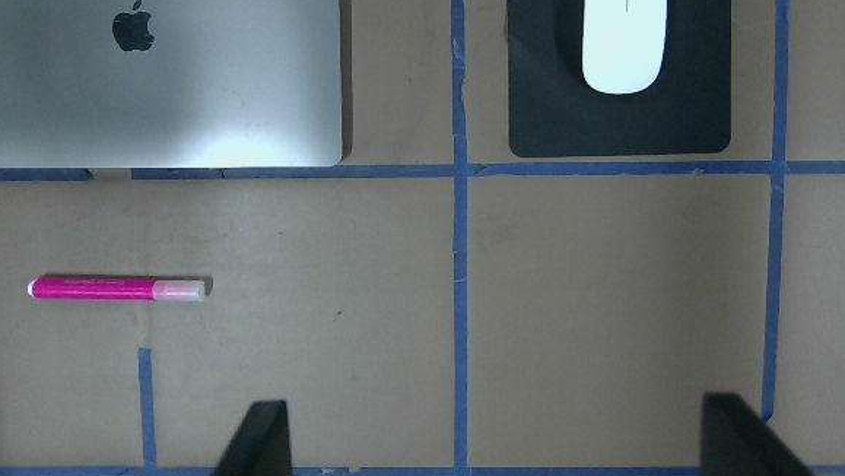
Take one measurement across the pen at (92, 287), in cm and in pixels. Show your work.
True size ≈ 13.4 cm
Edge pixels: (28, 286), (204, 290)
Size in pixels = √((204 − 28)² + (290 − 286)²) = 176 px
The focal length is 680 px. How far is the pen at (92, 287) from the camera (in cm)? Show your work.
Distance from the camera = focal length × true size ÷ size in pixels = 680 × 13.4 ÷ 176 = 51.8 cm
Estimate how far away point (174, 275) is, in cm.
52.5
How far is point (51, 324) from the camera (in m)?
0.530
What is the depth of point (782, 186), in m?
0.512
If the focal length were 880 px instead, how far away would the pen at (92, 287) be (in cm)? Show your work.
Distance from the camera = focal length × true size ÷ size in pixels = 880 × 13.4 ÷ 176 = 67.0 cm
